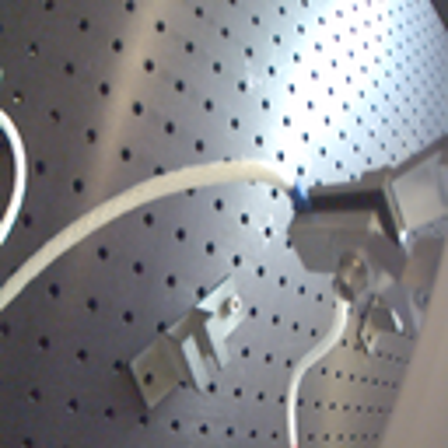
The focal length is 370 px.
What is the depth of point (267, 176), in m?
0.127
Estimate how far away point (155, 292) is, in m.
0.237
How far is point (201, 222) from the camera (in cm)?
25.7
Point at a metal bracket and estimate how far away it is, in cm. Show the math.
Pixel: (176, 355)
Edges: (144, 394), (239, 311)
Apparent size = √((239 - 144)² + (394 - 311)²) = 126 px
Real size ≈ 8.3 cm
Distance = focal length × real size / apparent size = 370 × 8.3 / 126 = 24.4 cm
